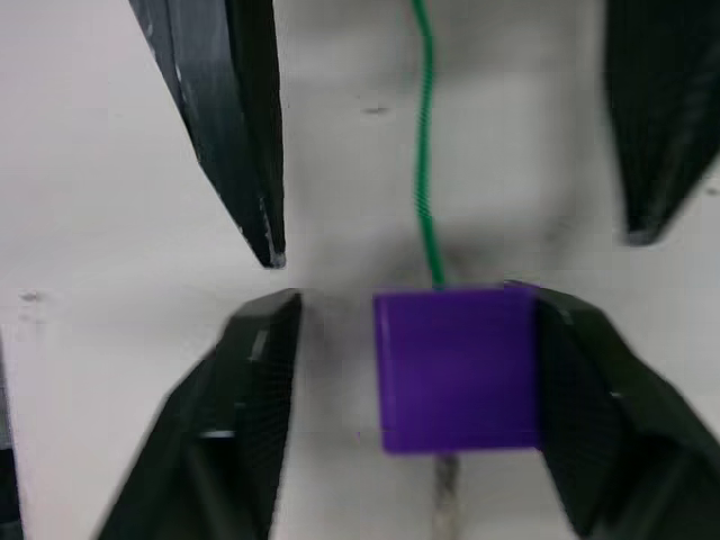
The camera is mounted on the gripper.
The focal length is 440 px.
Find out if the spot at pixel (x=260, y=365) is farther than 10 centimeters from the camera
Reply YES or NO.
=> NO
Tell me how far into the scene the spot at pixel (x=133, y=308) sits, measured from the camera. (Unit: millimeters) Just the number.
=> 105
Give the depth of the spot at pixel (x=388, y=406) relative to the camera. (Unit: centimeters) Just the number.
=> 8.0
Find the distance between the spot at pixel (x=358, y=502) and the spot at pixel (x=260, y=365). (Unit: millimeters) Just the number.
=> 39
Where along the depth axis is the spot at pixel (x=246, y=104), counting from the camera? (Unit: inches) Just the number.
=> 2.4
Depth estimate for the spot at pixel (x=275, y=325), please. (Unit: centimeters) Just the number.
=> 8.2
